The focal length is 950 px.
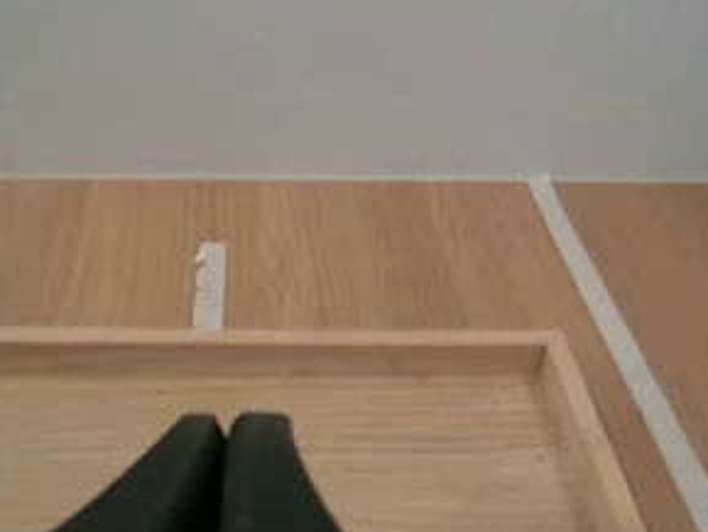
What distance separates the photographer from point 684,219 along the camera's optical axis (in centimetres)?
46.8

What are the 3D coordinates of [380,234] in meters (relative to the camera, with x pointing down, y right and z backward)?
(-0.015, 0.012, -0.442)

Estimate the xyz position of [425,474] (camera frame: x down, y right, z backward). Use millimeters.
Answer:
(66, 23, -309)

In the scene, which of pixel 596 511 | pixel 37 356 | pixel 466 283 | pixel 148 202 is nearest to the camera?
pixel 596 511

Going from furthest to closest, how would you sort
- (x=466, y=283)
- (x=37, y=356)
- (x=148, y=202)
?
(x=148, y=202) > (x=466, y=283) > (x=37, y=356)

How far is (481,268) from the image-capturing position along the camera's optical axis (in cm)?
42.3

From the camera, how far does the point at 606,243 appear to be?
0.45 meters

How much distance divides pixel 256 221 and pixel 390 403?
141 mm

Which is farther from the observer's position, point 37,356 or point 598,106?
point 598,106

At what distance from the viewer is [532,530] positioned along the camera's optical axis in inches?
11.54

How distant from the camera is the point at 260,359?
0.34 m

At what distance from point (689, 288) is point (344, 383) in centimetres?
17.3

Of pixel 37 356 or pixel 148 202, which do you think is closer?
pixel 37 356

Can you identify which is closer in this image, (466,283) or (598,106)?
(466,283)

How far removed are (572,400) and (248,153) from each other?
220 millimetres

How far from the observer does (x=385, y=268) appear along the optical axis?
419 mm

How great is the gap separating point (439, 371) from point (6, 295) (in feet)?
0.59

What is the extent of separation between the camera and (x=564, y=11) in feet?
1.43

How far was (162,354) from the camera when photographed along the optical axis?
334 mm

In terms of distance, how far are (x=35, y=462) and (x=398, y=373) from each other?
4.97 inches

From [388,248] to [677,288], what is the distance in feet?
0.42

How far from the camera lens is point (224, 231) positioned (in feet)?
1.43

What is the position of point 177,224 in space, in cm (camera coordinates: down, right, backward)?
(-2.0, -8.2, -43.8)
